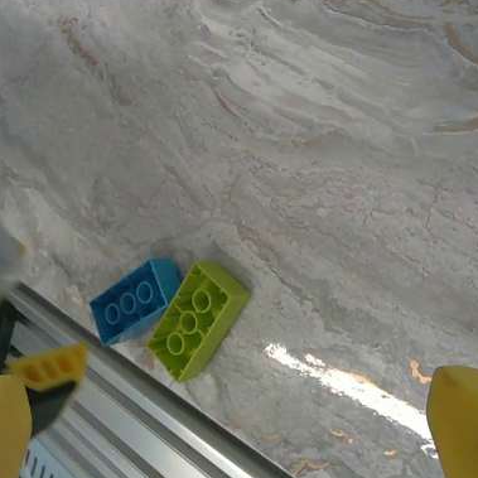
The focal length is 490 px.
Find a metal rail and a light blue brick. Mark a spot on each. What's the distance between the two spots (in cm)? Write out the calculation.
Metal rail: at (157, 440), depth ≈ 31.8 cm
Light blue brick: at (135, 298), depth ≈ 30.5 cm
Difference in the image plane ≈ 9.6 cm
Depth difference = 31.8 - 30.5 = 1.3 cm
Total distance = √(difference in the image plane² + depth difference²) = √(9.6² + 1.3²) = 9.7 cm
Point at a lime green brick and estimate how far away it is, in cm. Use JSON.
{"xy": [198, 319], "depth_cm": 27.6}
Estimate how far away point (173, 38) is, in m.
0.333
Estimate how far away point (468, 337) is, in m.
0.216
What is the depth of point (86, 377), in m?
0.362
